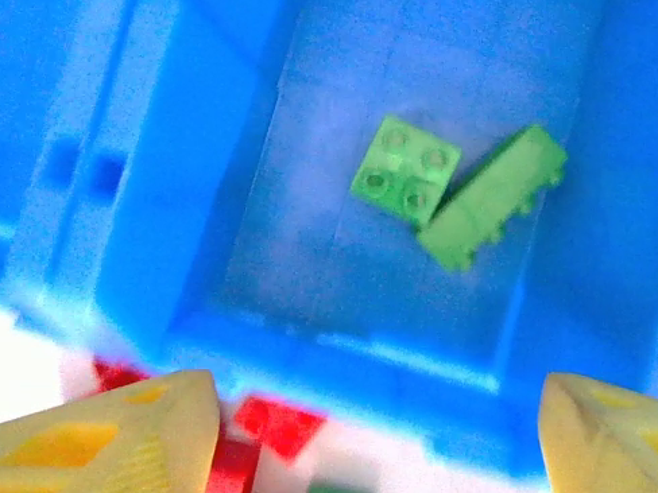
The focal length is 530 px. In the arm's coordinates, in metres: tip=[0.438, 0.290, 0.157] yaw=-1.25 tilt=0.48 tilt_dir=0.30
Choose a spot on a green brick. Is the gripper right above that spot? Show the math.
Green brick: pixel (407, 167)
Where the gripper would land: (375, 286)
Error right in the picture ≈ 0.011 m
Error up in the picture ≈ 0.049 m
Picture right, in the arm's axes = (cos(yaw), sin(yaw)) = (cos(-1.25), sin(-1.25)) = (0.315, -0.949)
Picture up, in the arm's axes = (-sin(yaw), cos(yaw)) = (0.949, 0.315)
Move = error right × picture right + error up × picture up = 0.011 × (0.315, -0.949) + 0.049 × (0.949, 0.315) = (0.050, 0.005) m
New position = tip + move = (0.438, 0.290) + (0.050, 0.005) = (0.488, 0.295) m
Distance to move = √(0.050² + 0.005²) = 0.050 m
Lined up (within 0.02 m)? 0.050 ≥ 0.02, so no
